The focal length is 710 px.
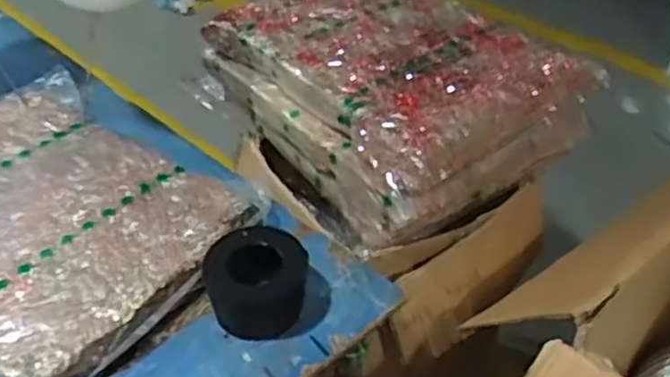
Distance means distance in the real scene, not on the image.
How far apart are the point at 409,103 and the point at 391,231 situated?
7.26 inches

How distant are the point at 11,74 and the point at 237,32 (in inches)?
18.53

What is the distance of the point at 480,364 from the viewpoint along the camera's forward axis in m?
1.56

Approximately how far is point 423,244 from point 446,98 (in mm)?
213

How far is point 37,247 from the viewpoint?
0.86 m

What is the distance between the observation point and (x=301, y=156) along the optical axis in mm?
1100

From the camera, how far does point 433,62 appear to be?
1091 millimetres

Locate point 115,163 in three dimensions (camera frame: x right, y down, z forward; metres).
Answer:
(-0.311, -0.035, 1.009)

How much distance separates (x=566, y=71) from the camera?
1.09 meters

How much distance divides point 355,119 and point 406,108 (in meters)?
0.07

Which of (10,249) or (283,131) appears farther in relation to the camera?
(283,131)

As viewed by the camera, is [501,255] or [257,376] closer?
[257,376]

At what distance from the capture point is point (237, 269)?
81.1 centimetres

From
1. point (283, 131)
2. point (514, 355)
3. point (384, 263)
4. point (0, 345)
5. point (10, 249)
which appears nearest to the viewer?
point (0, 345)

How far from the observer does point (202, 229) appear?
88.6 cm

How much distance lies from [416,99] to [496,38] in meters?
0.25

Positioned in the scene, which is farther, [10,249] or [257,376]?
[10,249]

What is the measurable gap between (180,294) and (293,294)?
132mm

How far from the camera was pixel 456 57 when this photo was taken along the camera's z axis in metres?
1.11

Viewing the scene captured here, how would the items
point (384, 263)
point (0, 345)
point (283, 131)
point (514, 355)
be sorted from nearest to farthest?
point (0, 345)
point (384, 263)
point (283, 131)
point (514, 355)

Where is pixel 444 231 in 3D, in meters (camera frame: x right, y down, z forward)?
(0.167, 0.066, 1.084)

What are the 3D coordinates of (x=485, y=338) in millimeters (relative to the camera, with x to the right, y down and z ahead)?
(325, 322, 1538)

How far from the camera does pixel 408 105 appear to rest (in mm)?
1000
